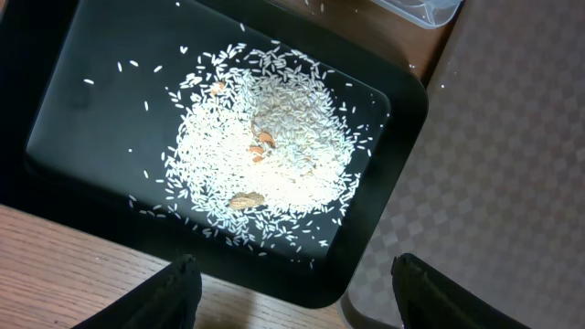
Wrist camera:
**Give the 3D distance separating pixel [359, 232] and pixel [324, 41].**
Looks like 5.8 in.

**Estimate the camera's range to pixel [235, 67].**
It's 9.0 in away.

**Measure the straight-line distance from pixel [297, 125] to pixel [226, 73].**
They're about 2.7 in apart.

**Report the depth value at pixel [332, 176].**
Maybe 9.7 in.

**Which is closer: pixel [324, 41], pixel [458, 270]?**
Pixel [324, 41], I think.

